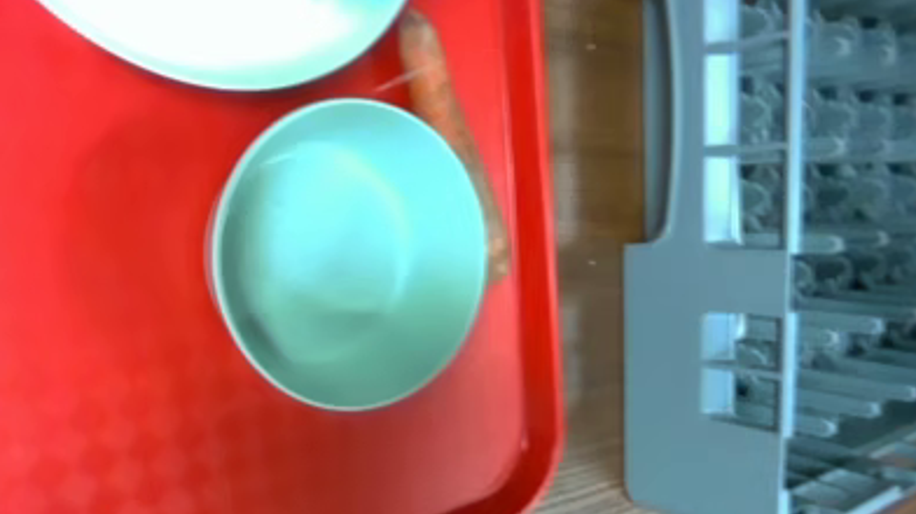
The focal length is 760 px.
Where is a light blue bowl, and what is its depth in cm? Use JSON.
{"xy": [349, 232], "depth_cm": 33.8}
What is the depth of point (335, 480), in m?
0.351
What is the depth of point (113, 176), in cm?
28.2
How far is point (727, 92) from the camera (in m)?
0.391
